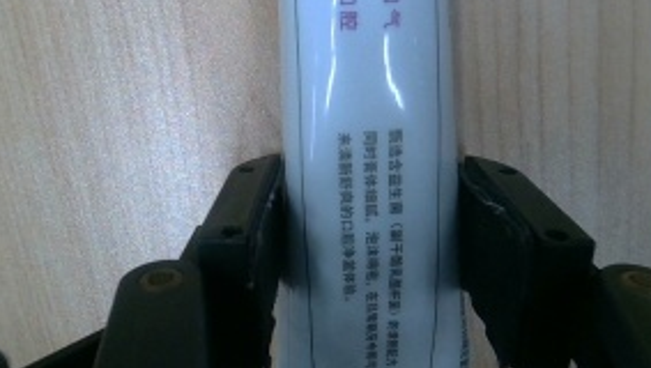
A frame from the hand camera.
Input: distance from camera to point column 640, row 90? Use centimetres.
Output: around 10.6 cm
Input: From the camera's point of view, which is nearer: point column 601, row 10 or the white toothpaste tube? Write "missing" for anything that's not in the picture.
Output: the white toothpaste tube
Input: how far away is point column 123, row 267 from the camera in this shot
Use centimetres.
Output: around 11.3 cm
